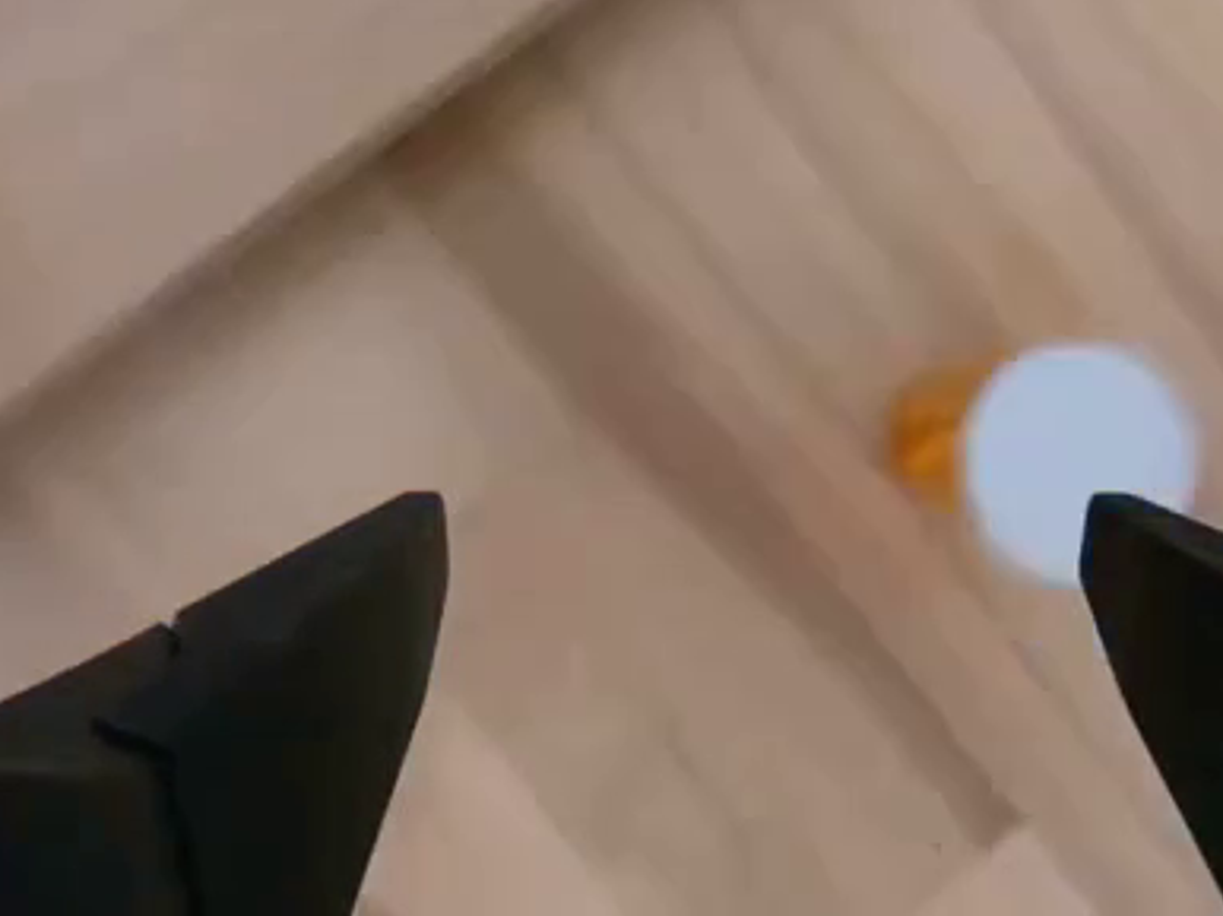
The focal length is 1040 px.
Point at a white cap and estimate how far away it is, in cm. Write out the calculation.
Location: (1078, 432)
Edge pixels: (977, 521), (1167, 383)
Size in the image = √((1167 − 977)² + (521 − 383)²) = 235 px
Real size ≈ 4.7 cm
Distance from the camera = focal length × real size / size in the image = 1040 × 4.7 / 235 = 20.8 cm
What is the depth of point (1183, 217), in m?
0.267
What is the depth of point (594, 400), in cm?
25.4
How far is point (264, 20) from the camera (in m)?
0.205
